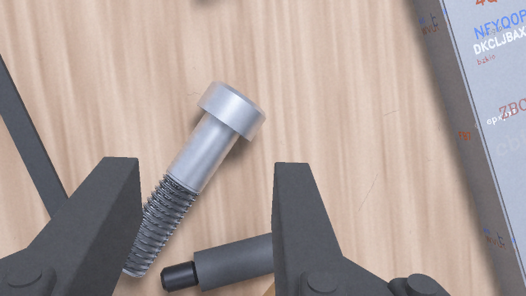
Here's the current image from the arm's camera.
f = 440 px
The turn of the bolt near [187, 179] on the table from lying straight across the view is 55°.
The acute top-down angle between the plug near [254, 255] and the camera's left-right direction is 12°.
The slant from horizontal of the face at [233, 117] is 4°.
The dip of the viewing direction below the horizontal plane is 80°.
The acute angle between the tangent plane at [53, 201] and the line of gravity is 90°.
